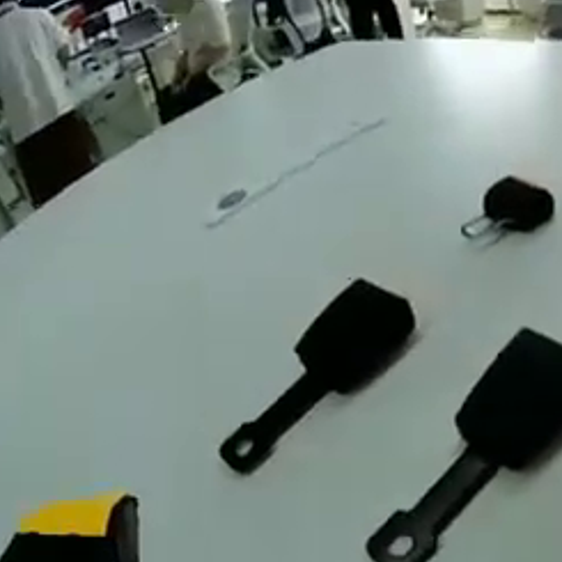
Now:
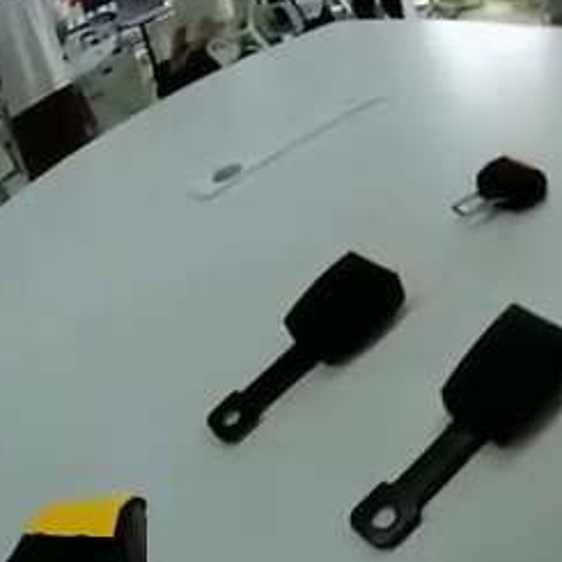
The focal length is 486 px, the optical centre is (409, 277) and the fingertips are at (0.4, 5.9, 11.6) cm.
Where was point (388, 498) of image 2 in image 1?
[404, 526]
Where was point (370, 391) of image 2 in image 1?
[382, 419]
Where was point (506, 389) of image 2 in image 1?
[520, 414]
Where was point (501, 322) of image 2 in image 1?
[513, 346]
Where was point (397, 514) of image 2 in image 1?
[414, 542]
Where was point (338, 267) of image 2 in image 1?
[347, 294]
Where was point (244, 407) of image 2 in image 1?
[256, 437]
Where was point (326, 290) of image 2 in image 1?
[336, 317]
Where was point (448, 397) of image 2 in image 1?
[462, 424]
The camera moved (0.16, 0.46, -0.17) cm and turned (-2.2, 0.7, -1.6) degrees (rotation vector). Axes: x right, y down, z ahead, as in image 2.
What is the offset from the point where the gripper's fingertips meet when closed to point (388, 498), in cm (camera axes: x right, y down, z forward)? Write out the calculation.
Same point in image 1: (404, 526)
Lens distortion: too large to triangulate
Depth ~ 23.4 cm
Right of the camera ~ -1.1 cm
Down from the camera ~ 11.5 cm
From the fingertips = (right, down, depth) - fingertips = (-1.1, 11.5, 23.4) - (0.4, 5.9, 11.6) = (-1.5, 5.6, 11.8) cm
Between the fingers? no
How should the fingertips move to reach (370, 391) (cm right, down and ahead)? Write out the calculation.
Same point in image 1: (382, 419)
Lens distortion: small
With the camera's turn undone = (382, 419) rotated by (2.2, -0.7, 1.6) degrees = (373, 398)
Disparity in y = 398 - 391 = 7 px, too small to triangulate
Depth ~ 29.5 cm
Right of the camera = (x - centre x) * depth / focal length = (370 - 409) * 29.5 / 486 = -2.4 cm
Down from the camera = (y - centre y) * depth / focal length = (391 - 277) * 29.5 / 486 = 6.9 cm
From the fingertips = (right, down, depth) - fingertips = (-2.4, 6.9, 29.5) - (0.4, 5.9, 11.6) = (-2.8, 1.0, 17.9) cm
Between the fingers? no
